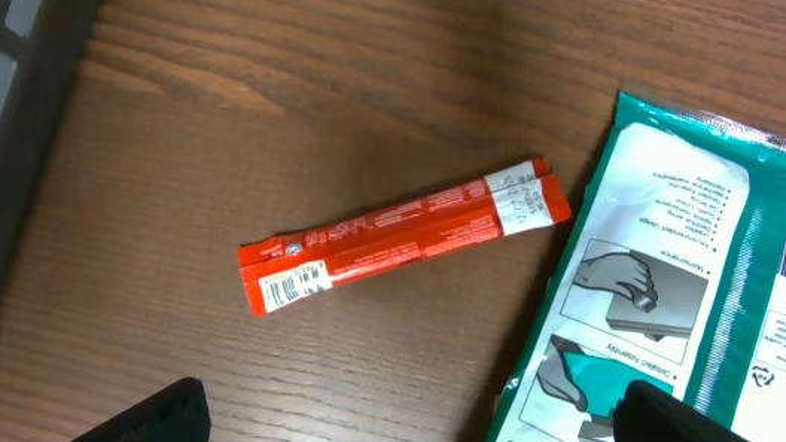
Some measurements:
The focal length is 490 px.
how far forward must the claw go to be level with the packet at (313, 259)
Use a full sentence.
The approach-axis offset between the TCP and the packet at (313, 259) is 126 mm.

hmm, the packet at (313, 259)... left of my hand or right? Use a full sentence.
To bring the tool in line with the packet at (313, 259), nudge it left.

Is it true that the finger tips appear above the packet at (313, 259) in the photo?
No.

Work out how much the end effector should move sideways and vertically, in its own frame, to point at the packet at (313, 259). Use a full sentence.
The sideways and vertical offset from the gripper's axis to the packet at (313, 259) is 43 mm left and 37 mm down.

